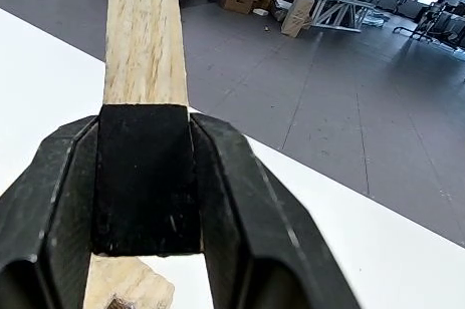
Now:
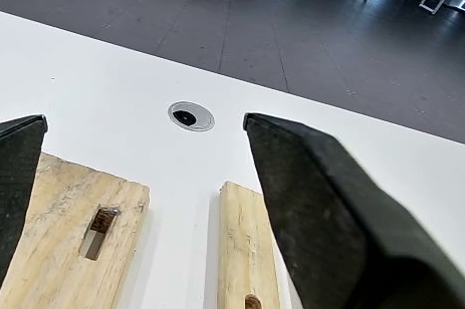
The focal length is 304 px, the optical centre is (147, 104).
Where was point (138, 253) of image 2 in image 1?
out of view
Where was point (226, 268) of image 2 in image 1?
out of view
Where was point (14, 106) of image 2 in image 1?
hidden
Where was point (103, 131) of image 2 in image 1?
hidden
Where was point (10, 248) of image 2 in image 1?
on the gripper
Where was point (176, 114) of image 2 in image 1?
hidden
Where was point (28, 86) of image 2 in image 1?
hidden
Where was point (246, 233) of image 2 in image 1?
out of view
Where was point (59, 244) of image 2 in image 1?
out of view
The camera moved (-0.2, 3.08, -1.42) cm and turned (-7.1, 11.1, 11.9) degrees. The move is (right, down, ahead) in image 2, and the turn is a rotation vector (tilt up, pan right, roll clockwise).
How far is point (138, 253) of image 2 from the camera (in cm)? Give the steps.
Match in image 1: out of view, so can't triangulate
Depth by eye: about 22.2 cm
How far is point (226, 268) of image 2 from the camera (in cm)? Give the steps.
Match in image 1: out of view, so can't triangulate
Depth by eye: about 20.4 cm
